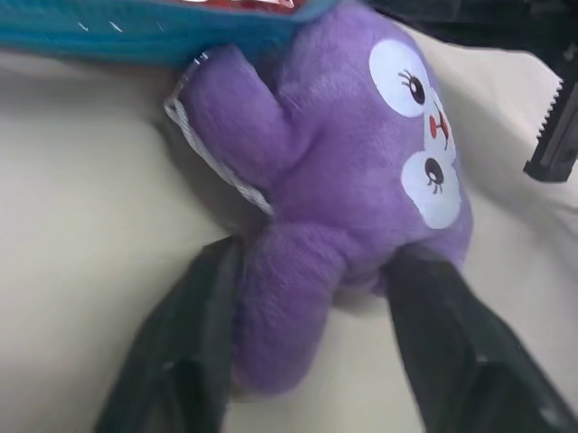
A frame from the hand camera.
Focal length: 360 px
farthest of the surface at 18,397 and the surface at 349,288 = surface at 349,288
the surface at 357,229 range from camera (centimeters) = 8.9
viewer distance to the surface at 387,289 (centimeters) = 9.5
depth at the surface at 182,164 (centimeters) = 9.9
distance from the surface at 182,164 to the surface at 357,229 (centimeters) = 5.1
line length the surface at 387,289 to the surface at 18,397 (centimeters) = 8.6
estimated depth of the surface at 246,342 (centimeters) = 8.4
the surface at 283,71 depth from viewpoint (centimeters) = 10.3
